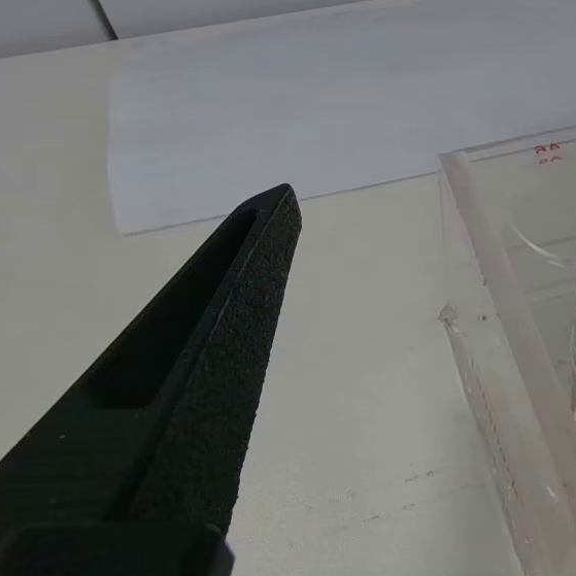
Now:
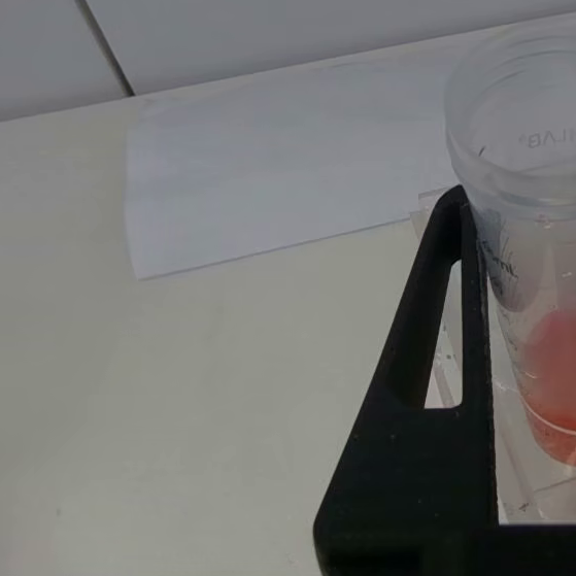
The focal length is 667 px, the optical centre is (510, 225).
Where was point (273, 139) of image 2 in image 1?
[268, 89]
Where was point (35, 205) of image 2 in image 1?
[5, 153]
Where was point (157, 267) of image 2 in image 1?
[140, 222]
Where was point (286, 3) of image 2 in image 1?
out of view
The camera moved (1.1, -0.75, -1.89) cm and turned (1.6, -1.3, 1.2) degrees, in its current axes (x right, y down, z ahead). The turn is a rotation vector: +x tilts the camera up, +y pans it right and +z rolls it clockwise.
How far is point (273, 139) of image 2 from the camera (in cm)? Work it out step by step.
Same point in image 1: (268, 89)
Lens distortion: small
Corrected for the turn = (268, 89) rotated by (-1.6, 1.3, -1.2) degrees = (284, 114)
Parallax in y = 114 - 139 = -25 px
Pixels from centre = 114 - 225 = -111 px
Depth = (focal length · move down - pixels from centre · move ahead) / parallax = (667 · (-0.75) - (-111) · (-1.89)) / (-25) = (-500.25 - 209.79) / (-25) = -710.04 / (-25) = 28.4 cm
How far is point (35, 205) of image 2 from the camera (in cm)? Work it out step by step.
Same point in image 1: (5, 153)
Lens distortion: too large to triangulate
Depth ≈ 26.7 cm
